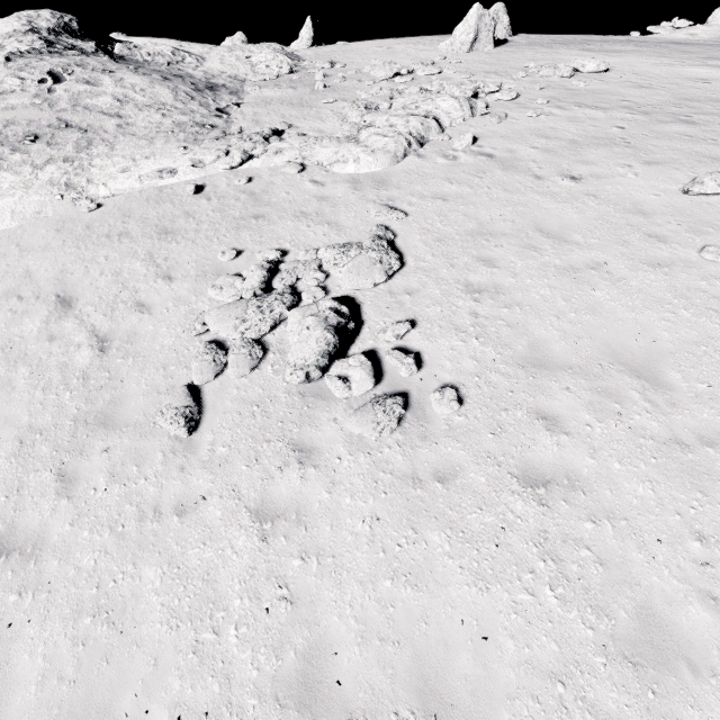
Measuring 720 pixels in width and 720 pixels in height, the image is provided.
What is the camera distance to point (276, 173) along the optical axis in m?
12.9

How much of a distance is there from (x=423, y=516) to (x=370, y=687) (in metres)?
2.10

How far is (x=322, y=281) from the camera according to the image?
345 inches

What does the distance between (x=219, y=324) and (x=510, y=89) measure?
59.6 feet

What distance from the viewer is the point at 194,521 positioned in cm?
569

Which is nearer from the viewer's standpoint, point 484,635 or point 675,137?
point 484,635

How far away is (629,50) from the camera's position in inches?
853

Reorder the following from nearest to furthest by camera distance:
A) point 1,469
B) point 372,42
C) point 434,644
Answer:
point 434,644
point 1,469
point 372,42

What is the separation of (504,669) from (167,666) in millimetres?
4258

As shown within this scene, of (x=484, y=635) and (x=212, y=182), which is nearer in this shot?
(x=484, y=635)

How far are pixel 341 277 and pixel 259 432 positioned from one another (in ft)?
14.0

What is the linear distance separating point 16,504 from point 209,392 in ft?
11.6

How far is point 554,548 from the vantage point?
5008mm

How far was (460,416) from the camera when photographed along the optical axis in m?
6.32

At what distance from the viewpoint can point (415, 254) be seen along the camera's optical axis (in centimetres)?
916

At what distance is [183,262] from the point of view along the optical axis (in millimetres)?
9867

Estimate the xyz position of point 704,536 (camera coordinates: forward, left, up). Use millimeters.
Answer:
(4922, -4714, -2407)

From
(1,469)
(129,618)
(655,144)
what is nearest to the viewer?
(129,618)

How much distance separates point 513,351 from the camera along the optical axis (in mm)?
7051

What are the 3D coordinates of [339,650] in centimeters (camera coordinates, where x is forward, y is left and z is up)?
(459, 27, -371)

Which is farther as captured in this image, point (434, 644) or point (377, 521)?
point (377, 521)

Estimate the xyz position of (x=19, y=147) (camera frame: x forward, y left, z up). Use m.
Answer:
(12.76, 12.06, 7.52)

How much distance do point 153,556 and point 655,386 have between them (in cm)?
871
